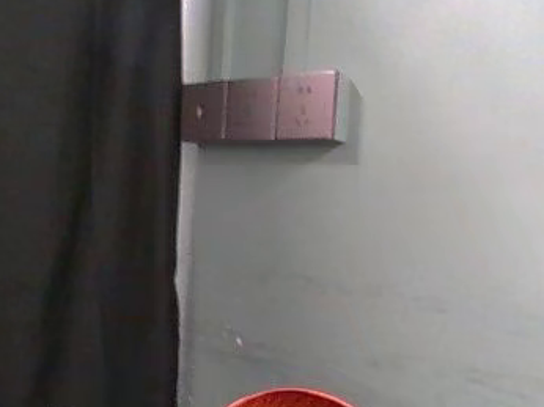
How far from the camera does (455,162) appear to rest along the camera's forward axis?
735mm

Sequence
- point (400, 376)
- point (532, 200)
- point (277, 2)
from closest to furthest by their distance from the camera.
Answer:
point (532, 200), point (400, 376), point (277, 2)

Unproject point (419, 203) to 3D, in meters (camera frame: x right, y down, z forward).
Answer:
(0.177, 0.001, 0.757)

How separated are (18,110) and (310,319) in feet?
1.583

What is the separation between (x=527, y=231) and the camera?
68.7 cm

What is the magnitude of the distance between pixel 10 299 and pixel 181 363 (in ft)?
0.931

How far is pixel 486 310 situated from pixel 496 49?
0.294 meters

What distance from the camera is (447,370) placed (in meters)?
0.730

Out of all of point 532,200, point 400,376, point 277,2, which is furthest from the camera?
point 277,2

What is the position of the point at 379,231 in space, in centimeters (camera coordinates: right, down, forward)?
(13.5, 3.7, 78.4)

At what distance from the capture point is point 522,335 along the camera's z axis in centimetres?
68.5

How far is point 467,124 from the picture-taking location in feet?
2.390

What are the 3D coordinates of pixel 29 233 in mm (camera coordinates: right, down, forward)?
(-335, 42, 837)

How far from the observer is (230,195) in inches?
36.27

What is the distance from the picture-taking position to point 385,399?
771 mm

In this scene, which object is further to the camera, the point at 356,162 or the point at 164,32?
the point at 164,32

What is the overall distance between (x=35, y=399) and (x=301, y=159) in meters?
0.512

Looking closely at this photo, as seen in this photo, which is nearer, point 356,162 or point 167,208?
point 356,162

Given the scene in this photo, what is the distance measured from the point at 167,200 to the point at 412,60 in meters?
0.403

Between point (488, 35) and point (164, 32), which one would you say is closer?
point (488, 35)

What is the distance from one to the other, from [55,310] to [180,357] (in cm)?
21.1

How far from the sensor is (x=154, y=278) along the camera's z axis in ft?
3.028

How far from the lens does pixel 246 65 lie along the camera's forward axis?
916mm
